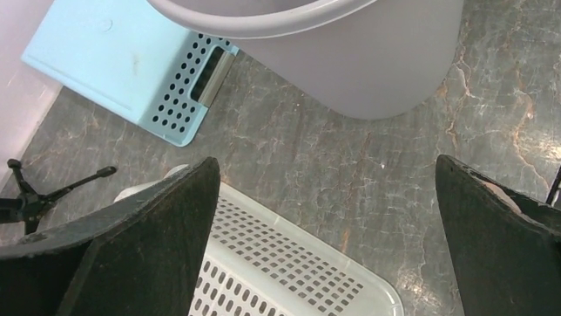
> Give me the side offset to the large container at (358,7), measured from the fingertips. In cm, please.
Laterally, the large container at (358,7) lies away from the gripper tips by 1.6 centimetres to the right.
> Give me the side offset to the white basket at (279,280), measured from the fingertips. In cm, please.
Laterally, the white basket at (279,280) lies away from the gripper tips by 4.3 centimetres to the left.
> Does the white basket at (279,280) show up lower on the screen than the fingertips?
Yes.
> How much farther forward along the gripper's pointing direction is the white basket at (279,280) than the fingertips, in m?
The white basket at (279,280) lies ahead of the gripper tips, along the gripper axis, by 0.021 metres.
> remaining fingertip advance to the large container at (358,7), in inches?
Measured along the approach axis, the fingertips are short of the large container at (358,7) by 3.0 inches.
